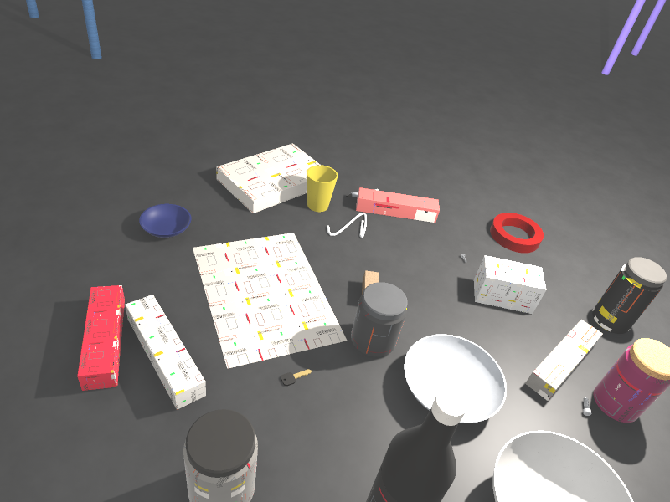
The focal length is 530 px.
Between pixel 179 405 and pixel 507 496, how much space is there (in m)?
0.486

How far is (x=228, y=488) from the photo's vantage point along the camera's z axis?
0.608 metres

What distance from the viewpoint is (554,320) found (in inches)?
40.23

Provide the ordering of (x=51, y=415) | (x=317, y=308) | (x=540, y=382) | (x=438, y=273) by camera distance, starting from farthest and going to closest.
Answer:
(x=438, y=273) > (x=317, y=308) > (x=540, y=382) > (x=51, y=415)

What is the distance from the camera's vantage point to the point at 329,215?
117.2 cm

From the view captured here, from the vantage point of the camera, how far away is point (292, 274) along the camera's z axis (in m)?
1.017

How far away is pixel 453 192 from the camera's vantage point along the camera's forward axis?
1.310m

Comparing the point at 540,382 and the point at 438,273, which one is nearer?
the point at 540,382

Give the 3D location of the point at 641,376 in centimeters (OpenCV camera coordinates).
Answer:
(46.3, 18.9, 79.2)

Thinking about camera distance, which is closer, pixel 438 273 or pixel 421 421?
pixel 421 421

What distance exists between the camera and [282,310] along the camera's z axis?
37.21 inches

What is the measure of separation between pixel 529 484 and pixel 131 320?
0.658 metres

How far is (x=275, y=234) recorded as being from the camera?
1098 mm

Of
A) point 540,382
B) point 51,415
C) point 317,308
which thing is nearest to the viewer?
point 51,415

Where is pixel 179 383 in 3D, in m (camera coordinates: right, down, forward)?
(-0.226, 0.193, 0.764)

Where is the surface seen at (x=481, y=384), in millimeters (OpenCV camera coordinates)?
(244, 222, 873)

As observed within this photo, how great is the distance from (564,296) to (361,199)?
1.550 feet

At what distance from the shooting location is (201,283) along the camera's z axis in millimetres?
969

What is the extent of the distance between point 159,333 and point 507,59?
179.4cm

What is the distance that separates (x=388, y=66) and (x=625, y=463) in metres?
1.452

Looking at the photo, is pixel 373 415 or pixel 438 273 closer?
pixel 373 415

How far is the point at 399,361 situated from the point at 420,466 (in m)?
0.367

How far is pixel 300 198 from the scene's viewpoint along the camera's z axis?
120.3 centimetres
